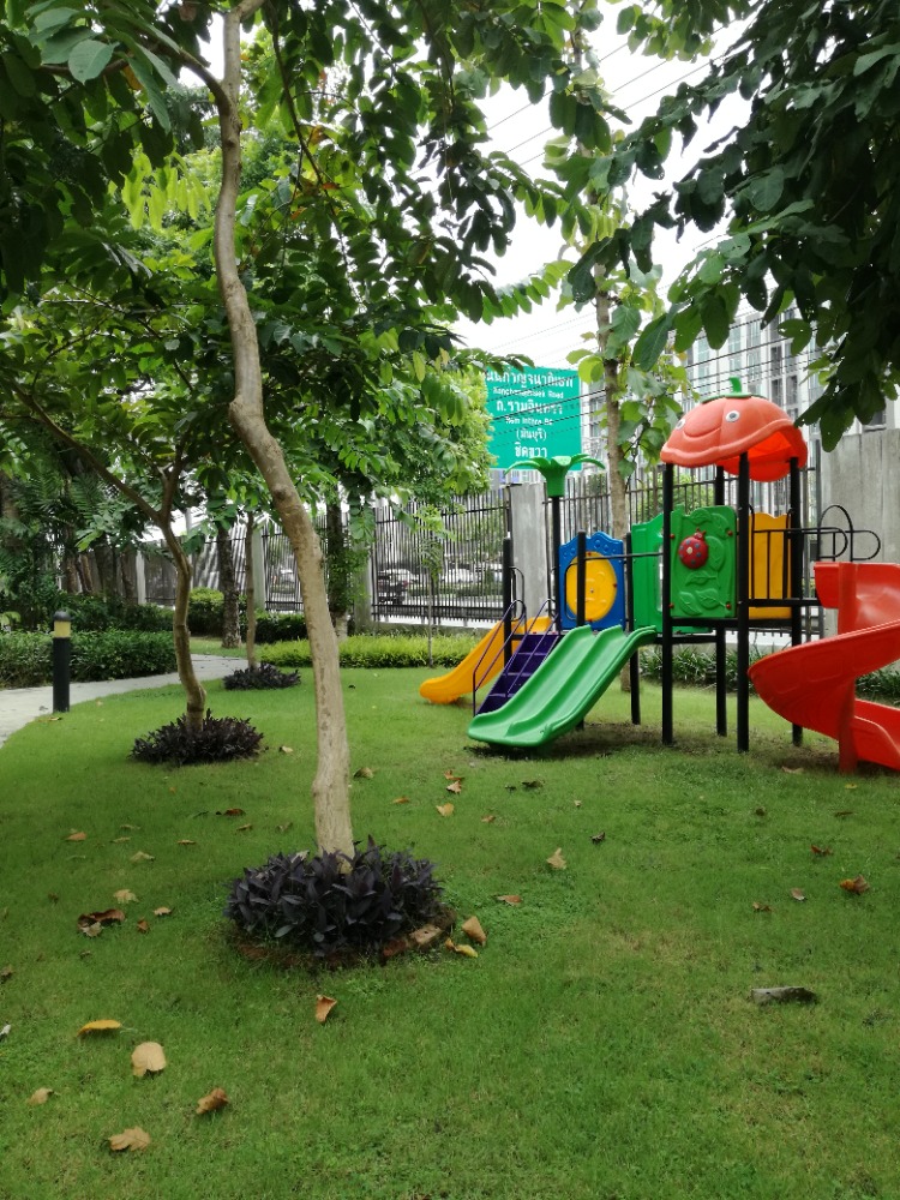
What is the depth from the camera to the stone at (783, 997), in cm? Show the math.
Opposite edges: (750, 997), (817, 995)
True size parallel to the image plane ≈ 22.8 cm
Size in the image = √((817 − 750)² + (997 − 995)²) = 67 px
Focal length ≈ 940 px
Depth = focal length × true size ÷ size in the image = 940 × 22.8 ÷ 67 = 319.9 cm
